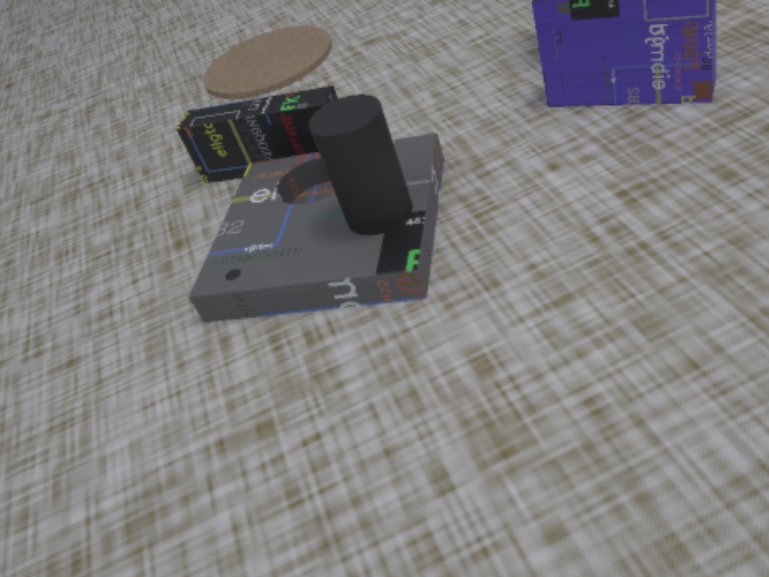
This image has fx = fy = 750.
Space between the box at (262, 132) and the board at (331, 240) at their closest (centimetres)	1 centimetre
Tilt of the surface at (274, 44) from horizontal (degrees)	0 deg
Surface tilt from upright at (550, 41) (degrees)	0 deg
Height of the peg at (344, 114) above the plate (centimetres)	5 centimetres
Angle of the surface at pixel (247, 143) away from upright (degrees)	0 deg
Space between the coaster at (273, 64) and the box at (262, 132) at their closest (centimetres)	7 centimetres
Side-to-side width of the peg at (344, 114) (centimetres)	3 centimetres
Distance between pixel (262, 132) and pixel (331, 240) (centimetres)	9 centimetres
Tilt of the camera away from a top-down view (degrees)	50 deg
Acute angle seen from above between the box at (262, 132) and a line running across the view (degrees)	10 deg
